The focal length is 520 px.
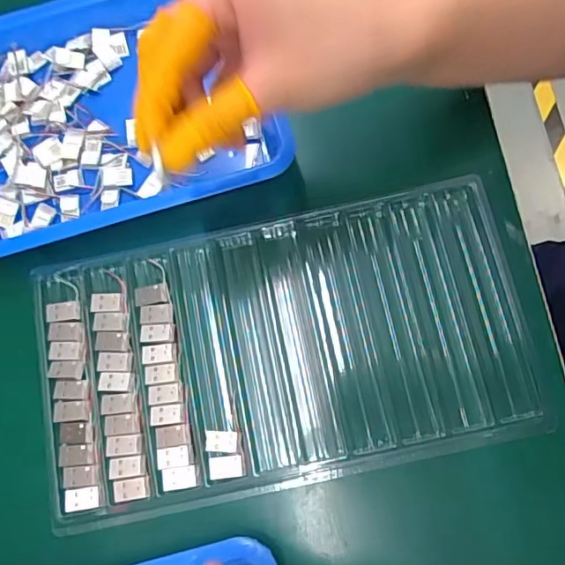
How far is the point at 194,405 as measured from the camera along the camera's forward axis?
308 millimetres

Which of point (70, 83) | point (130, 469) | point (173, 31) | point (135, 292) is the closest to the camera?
point (173, 31)

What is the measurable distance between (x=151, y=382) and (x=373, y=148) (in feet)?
0.699

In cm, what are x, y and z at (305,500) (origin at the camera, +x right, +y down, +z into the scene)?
(1.4, 12.6, 29.2)

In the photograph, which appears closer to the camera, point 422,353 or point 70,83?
point 422,353

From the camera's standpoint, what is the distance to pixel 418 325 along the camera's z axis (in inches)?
12.77

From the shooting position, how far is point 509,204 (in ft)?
1.085

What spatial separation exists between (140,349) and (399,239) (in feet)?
0.579

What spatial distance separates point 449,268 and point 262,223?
12.4 cm

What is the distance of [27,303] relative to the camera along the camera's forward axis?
14.01 inches

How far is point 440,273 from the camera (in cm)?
33.0

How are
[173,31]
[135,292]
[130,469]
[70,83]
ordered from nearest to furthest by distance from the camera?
1. [173,31]
2. [130,469]
3. [135,292]
4. [70,83]

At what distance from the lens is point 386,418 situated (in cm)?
29.9

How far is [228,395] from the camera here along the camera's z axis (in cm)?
31.0

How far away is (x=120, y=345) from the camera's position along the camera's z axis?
12.62 inches

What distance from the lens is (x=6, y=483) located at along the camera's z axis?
31.4 cm

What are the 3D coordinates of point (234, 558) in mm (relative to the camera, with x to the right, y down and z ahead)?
(-25, 143, 261)

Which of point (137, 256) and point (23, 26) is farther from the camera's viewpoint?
point (23, 26)

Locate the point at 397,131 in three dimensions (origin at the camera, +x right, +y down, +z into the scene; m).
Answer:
(0.078, -0.101, 0.356)

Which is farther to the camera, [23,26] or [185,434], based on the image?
[23,26]

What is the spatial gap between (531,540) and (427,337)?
131mm

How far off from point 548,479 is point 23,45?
1.468 feet

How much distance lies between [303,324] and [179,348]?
0.078 metres
